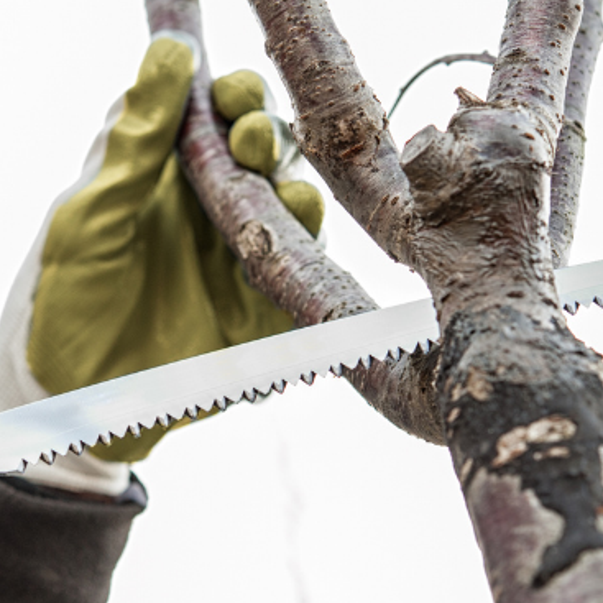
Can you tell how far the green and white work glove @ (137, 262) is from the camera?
About 53.1 cm
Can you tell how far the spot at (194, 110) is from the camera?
About 51.4 cm
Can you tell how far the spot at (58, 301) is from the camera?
About 52.4 cm
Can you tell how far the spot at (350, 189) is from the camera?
About 39.9 cm
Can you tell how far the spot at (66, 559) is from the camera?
About 51.7 cm
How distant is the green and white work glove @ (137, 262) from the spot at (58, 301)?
About 4.0 cm
